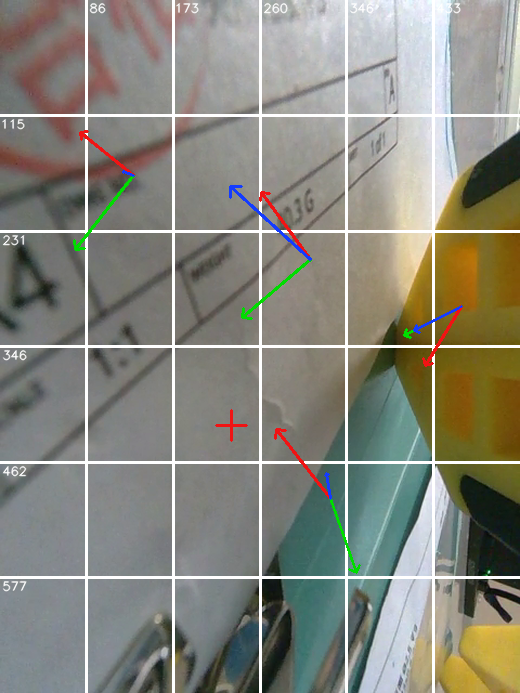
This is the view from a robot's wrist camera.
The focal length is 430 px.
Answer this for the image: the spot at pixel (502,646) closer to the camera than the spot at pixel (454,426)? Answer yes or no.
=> No
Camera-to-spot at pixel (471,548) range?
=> 16 inches
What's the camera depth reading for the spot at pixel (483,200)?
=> 2 inches
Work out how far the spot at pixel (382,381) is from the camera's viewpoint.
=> 4 inches
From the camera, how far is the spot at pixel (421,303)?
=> 3 inches
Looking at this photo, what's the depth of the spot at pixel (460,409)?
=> 3 inches
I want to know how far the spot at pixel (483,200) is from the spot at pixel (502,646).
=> 9 inches
